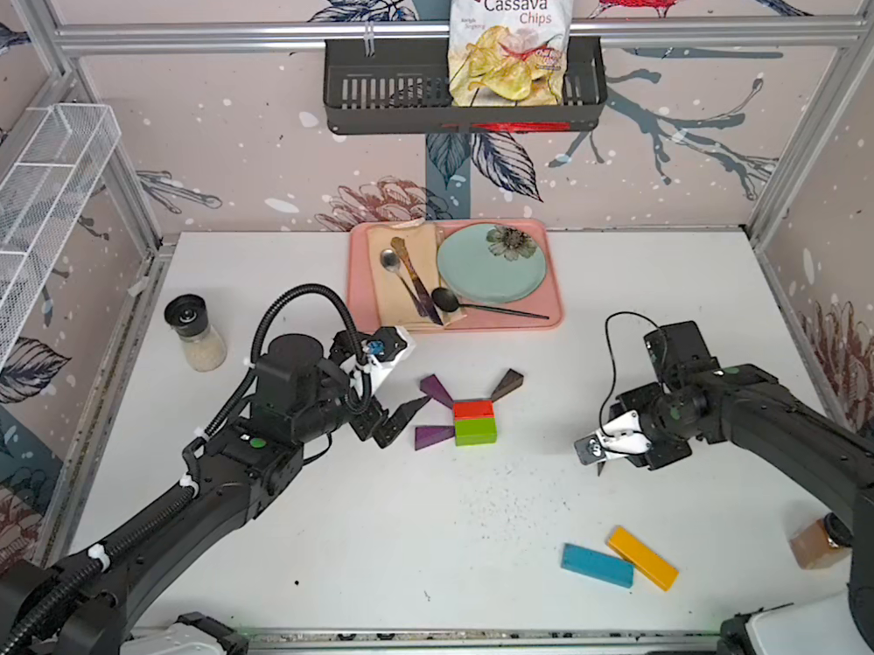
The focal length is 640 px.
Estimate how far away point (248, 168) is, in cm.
115.5
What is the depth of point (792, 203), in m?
1.172
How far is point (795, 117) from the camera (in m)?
1.077
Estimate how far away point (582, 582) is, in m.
0.829
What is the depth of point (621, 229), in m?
1.278
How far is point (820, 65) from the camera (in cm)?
100.4
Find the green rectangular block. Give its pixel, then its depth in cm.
(467, 428), 94.8 cm
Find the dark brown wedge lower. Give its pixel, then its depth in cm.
(512, 379), 99.3 cm
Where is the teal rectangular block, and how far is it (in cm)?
(582, 560), 84.1 cm
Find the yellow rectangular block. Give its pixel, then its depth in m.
(641, 557), 0.844 m
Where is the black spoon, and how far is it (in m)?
(444, 298), 1.114 m
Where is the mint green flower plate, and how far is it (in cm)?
(482, 263), 117.4 cm
